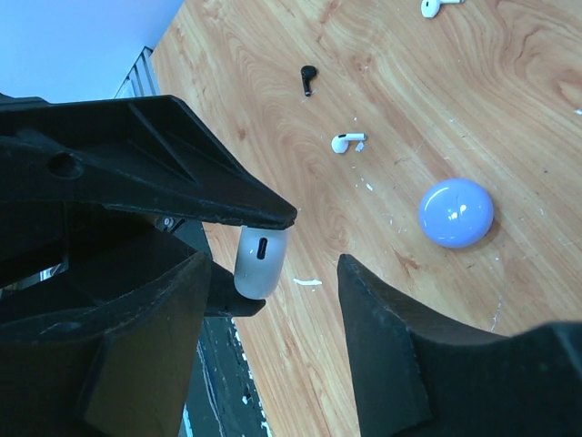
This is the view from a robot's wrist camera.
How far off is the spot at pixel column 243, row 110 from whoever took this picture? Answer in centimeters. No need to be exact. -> 45 cm.
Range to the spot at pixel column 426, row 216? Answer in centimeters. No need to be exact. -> The spot at pixel column 426, row 216 sits about 25 cm away.
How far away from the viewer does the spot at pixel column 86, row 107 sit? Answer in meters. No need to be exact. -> I'd estimate 0.13 m.
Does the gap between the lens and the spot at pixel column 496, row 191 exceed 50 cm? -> nope
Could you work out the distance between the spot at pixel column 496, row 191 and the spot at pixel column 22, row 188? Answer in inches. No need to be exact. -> Roughly 11 in.
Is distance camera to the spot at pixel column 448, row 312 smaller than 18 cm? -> nope
